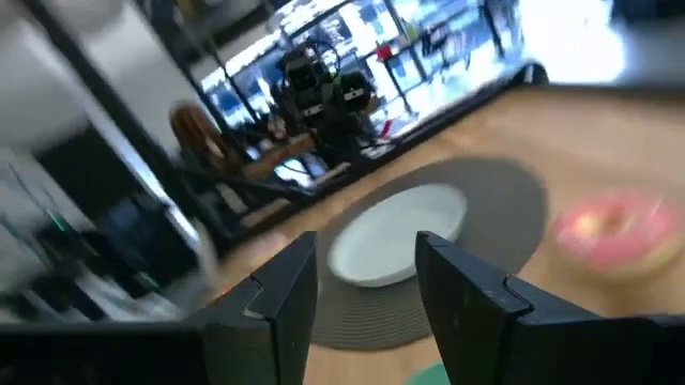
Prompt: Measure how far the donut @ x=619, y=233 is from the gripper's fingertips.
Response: Something like 28.7 cm.

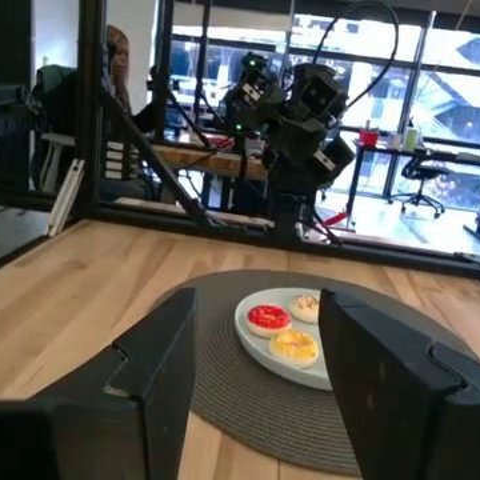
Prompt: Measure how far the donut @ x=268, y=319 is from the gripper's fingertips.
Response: Something like 36.7 cm.

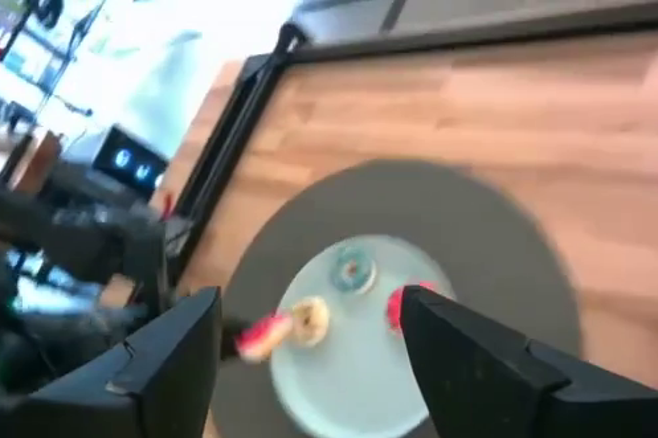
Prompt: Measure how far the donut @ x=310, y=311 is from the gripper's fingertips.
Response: Something like 32.6 cm.

